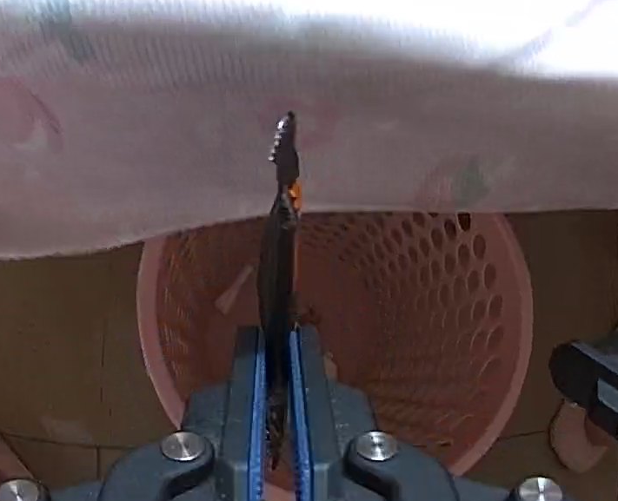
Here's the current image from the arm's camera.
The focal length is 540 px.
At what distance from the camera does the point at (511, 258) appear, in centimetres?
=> Approximately 33 centimetres.
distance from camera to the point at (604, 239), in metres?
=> About 0.62 metres from the camera.
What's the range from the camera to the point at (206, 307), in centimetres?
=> That's 48 centimetres.
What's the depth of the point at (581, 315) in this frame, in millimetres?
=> The depth is 587 millimetres.
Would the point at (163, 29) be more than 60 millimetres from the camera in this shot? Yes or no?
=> Yes.
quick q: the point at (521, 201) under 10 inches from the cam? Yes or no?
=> Yes.
